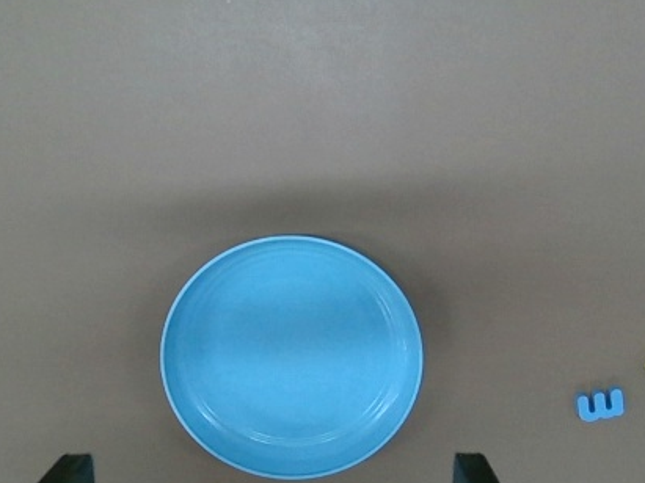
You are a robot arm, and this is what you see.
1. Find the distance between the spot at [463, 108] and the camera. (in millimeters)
It's roughly 444 mm from the lens.
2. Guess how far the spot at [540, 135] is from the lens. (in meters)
Somewhere near 0.449 m.
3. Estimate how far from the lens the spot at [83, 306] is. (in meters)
Somewhere near 0.470 m.
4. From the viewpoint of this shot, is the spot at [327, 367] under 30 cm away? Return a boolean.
false
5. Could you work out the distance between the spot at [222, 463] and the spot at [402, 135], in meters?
0.302 m
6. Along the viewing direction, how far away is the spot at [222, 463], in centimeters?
I'd say 50.0 cm.
